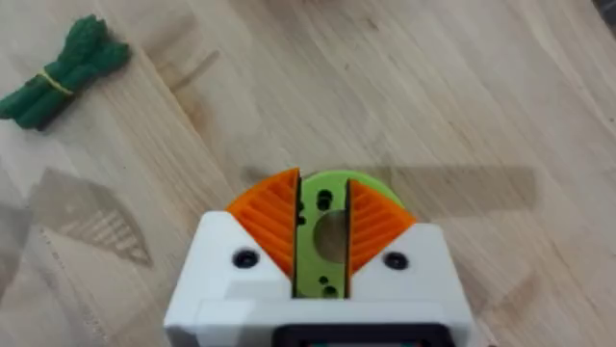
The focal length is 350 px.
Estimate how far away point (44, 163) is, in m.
0.265
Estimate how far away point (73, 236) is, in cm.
25.8
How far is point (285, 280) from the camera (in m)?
0.126
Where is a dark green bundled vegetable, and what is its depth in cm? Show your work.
Location: (59, 70)
Edges: (18, 124), (109, 34)
Apparent span = sqrt((109 - 18)^2 + (124 - 34)^2) = 128 px
Actual span ≈ 9.1 cm
Distance = focal length * actual span / apparent span = 350 * 9.1 / 128 = 24.9 cm
